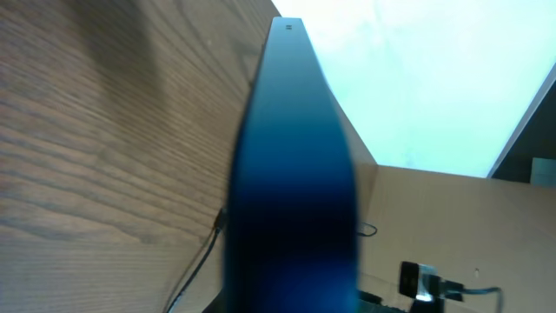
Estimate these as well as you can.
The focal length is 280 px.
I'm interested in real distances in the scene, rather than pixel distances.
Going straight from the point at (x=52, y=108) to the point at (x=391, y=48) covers 434 millimeters.
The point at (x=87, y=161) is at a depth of 226 millimeters.
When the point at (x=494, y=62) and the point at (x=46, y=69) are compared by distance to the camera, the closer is the point at (x=46, y=69).
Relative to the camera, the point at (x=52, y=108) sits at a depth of 202 millimeters.
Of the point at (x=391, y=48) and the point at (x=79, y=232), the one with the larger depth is the point at (x=391, y=48).
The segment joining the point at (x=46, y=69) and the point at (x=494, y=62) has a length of 538 millimeters.
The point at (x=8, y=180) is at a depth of 187 millimeters.
